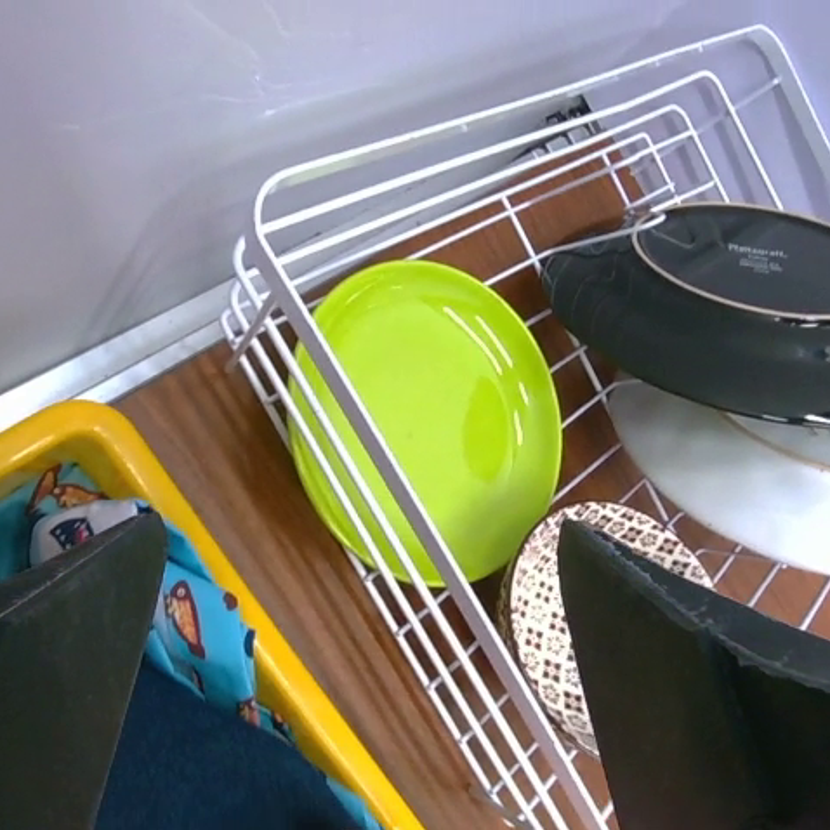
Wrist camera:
Question: Which way must the camera pan, right or left, for the dish rack at (707, 120) to leave the frame without ever passing the middle?
Answer: left

Question: If the patterned cloth at (198, 643) were nudged toward the picture's centre line, which way would it travel, left or right?
Answer: right

